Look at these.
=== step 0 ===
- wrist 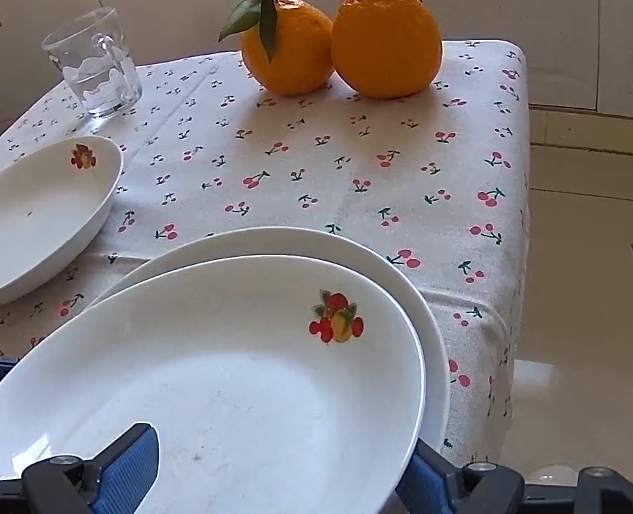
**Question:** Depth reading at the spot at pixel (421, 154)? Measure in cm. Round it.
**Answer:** 33 cm

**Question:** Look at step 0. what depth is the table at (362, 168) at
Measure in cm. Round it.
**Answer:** 33 cm

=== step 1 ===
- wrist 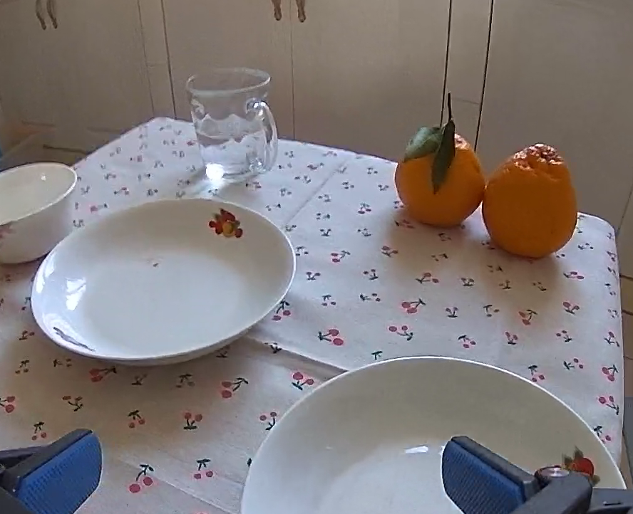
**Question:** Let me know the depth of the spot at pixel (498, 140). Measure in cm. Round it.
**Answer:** 113 cm

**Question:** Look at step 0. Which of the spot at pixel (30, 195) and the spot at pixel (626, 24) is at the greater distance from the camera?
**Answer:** The spot at pixel (626, 24)

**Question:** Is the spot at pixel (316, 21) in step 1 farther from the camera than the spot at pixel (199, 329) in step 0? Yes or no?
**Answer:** Yes

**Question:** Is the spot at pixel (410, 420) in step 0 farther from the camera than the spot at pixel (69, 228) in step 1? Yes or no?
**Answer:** No

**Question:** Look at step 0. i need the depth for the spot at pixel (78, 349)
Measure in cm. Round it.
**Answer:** 20 cm

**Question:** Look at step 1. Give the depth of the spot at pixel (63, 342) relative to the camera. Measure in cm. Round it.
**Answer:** 29 cm

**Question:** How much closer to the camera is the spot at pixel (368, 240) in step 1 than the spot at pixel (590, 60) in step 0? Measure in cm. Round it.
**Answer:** 54 cm

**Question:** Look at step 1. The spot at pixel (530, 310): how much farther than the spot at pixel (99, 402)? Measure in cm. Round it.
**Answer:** 8 cm

